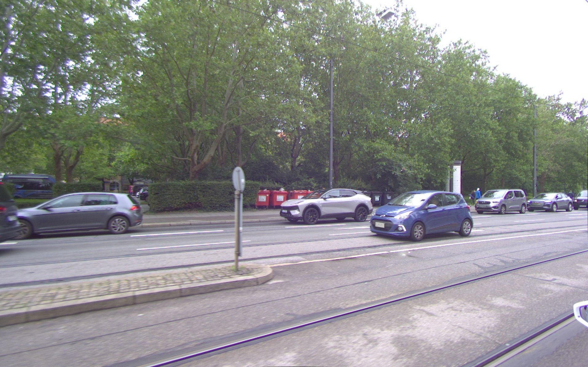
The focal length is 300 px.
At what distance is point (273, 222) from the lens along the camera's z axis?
45.1ft

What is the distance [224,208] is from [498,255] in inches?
612

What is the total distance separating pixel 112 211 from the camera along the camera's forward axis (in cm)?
1039

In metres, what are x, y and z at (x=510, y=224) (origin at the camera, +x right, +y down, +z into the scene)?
(9.13, 1.59, 12.86)

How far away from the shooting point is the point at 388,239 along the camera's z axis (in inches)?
344

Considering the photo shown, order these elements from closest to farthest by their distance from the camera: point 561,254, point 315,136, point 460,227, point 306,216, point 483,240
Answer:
1. point 561,254
2. point 483,240
3. point 460,227
4. point 306,216
5. point 315,136

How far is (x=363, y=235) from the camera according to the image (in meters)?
9.29

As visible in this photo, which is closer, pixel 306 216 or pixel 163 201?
pixel 306 216

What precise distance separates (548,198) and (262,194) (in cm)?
2357

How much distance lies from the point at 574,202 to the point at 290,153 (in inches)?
1089

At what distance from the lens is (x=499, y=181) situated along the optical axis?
4934cm

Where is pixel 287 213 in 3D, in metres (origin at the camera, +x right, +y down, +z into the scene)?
(-0.42, 1.25, 14.30)

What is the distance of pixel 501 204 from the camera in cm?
2198

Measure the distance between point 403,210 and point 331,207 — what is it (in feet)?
18.4

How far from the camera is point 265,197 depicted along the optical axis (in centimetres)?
2176

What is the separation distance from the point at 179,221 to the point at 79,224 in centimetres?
435

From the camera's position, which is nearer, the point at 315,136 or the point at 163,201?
the point at 163,201

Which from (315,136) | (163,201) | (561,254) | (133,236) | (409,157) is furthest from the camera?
(409,157)

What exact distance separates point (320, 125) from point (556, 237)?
17242mm

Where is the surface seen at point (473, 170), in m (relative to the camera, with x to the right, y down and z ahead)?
(29.70, -2.40, 50.72)

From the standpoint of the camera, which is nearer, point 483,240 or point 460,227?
point 483,240

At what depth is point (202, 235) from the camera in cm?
936

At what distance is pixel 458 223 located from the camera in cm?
1000
